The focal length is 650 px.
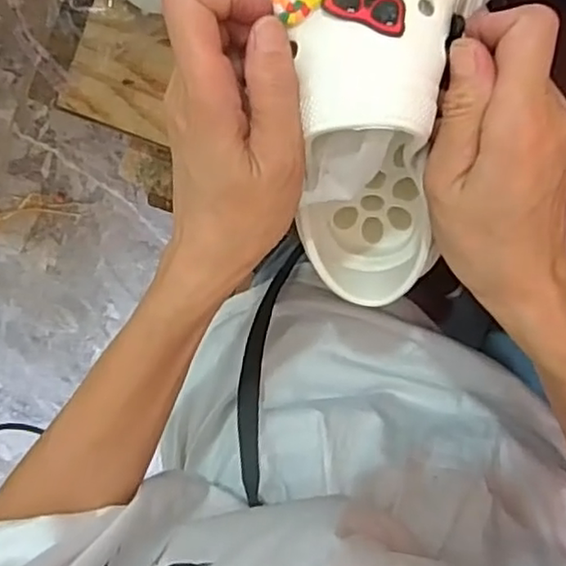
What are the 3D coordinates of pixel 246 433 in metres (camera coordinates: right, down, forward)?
(-0.024, 0.100, 0.445)

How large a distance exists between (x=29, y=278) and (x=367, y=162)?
1027 millimetres

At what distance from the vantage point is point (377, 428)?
0.453 m

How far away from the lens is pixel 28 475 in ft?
1.156

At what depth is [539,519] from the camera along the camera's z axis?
0.468 m

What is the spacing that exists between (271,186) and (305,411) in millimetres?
229

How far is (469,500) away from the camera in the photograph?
419 mm

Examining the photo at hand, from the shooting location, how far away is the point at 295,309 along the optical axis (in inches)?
20.44

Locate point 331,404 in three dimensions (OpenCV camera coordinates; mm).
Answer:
(35, 84, 460)

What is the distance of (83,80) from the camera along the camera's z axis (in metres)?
0.430

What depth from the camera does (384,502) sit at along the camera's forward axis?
406mm

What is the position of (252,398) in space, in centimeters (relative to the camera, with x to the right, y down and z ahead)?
(-2.1, 8.0, 46.4)

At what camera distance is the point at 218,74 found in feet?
0.829

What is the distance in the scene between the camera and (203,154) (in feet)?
0.857
